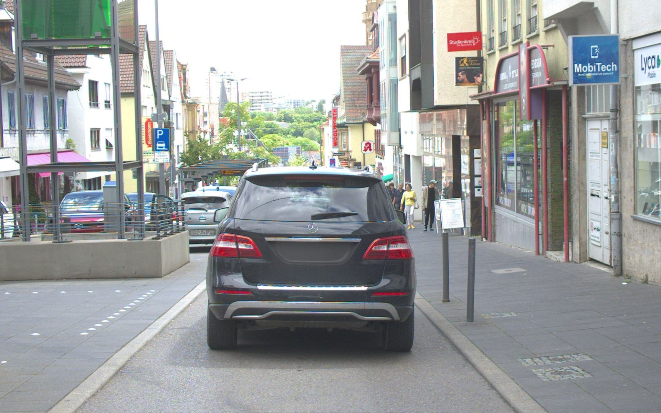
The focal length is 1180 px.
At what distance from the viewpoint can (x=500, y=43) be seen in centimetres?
2855

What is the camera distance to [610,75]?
16.4 meters

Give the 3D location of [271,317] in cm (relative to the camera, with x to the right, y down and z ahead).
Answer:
(-48, 97, 1002)

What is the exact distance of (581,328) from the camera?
1197cm

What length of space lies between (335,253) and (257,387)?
5.07ft

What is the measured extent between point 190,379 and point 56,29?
12.6 metres

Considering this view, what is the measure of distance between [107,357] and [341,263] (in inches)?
88.0

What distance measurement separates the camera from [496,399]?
28.8 feet

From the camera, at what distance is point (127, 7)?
2065cm

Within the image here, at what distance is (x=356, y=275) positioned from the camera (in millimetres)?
10077

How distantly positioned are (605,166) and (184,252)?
25.4 ft

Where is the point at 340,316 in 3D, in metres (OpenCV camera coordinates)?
(0.10, 0.96, 10.01)

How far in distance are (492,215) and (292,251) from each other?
20.1 meters

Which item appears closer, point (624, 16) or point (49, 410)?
point (49, 410)

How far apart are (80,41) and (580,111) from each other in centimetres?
877

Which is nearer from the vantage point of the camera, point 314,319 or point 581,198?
point 314,319

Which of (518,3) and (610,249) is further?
(518,3)

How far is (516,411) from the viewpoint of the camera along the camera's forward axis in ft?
27.0

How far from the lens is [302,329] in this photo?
34.0 ft

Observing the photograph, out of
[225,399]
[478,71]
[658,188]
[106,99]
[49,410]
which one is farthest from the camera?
[106,99]

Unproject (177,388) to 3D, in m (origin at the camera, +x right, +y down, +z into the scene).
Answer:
(-1.17, 1.43, 9.12)

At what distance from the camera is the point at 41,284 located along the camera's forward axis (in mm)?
18994

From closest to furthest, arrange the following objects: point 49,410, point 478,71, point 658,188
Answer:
1. point 49,410
2. point 658,188
3. point 478,71
